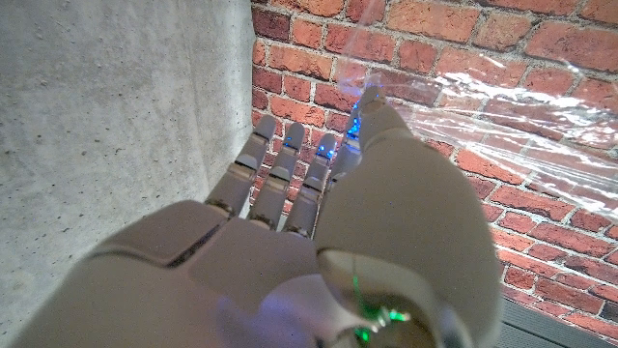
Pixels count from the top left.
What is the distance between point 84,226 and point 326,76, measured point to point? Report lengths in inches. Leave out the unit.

25.4

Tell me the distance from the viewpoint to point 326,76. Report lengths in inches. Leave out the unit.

24.2

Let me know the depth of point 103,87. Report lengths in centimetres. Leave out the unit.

40.3

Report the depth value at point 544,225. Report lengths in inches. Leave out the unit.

25.0

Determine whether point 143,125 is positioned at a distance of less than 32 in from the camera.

yes

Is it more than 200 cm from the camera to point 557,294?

no

